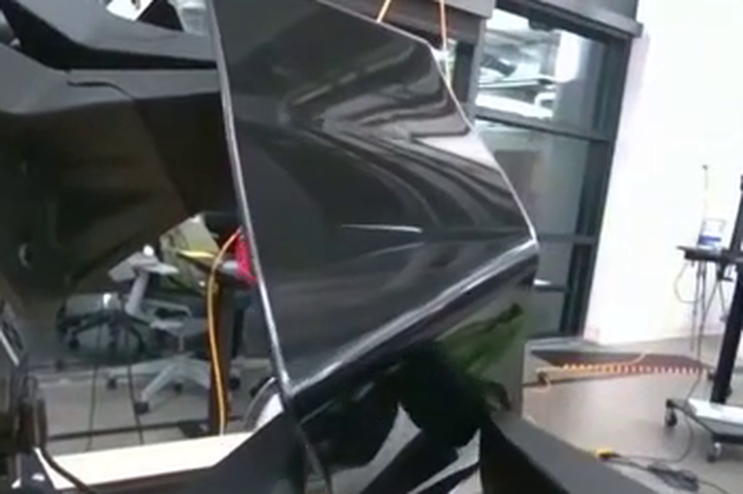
Q1. does the gripper's pointing line pass within 50 mm of the glossy black square mini plate seen at (368, 215)
Answer yes or no.
A1. yes

Q2. Work out how far the glossy black square mini plate seen at (368, 215) is from the camera's viewpoint. Answer in mm.
A2. 105

